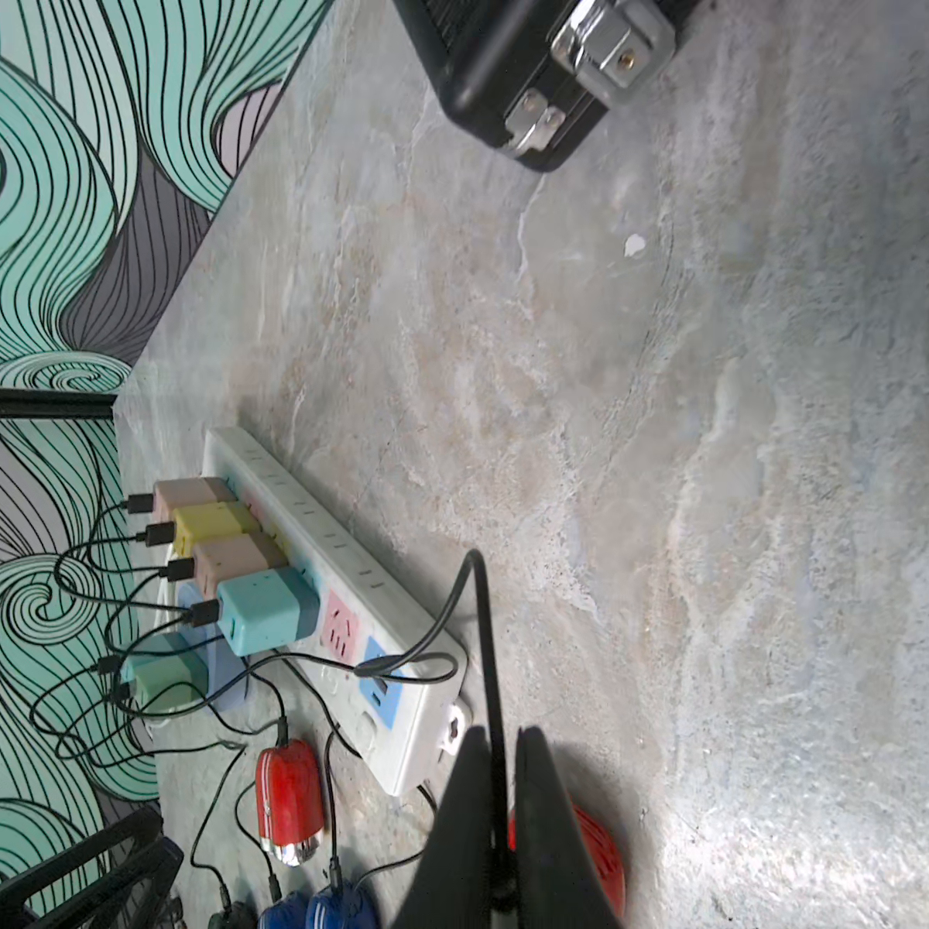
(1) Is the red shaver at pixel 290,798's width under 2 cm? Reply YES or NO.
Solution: NO
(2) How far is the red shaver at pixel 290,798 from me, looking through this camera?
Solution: 35.5 cm
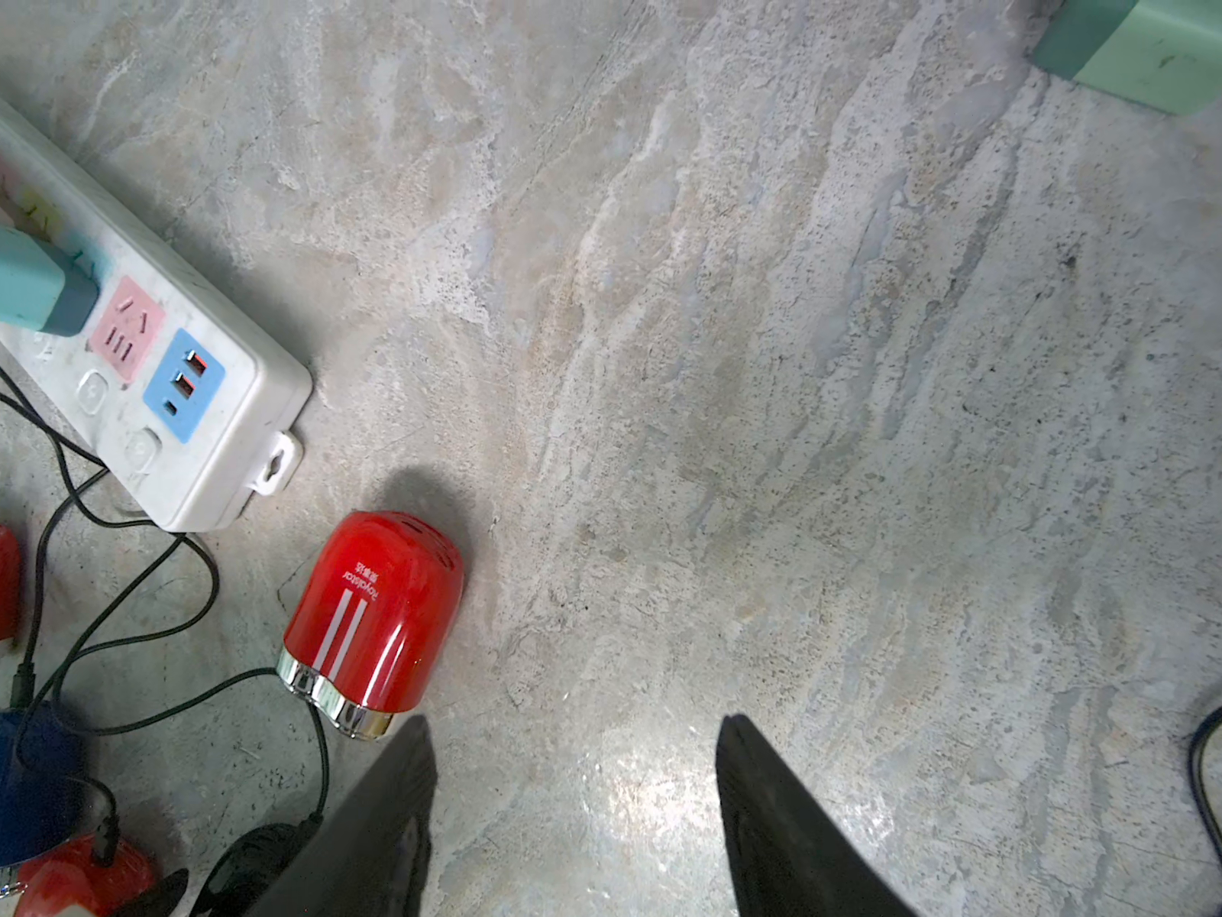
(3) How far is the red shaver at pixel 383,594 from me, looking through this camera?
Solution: 17.6 cm
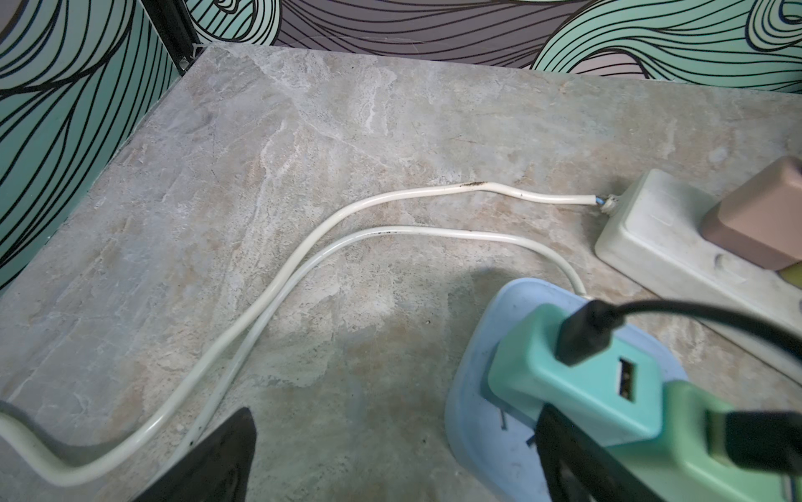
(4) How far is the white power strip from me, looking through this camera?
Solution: 16.9 cm
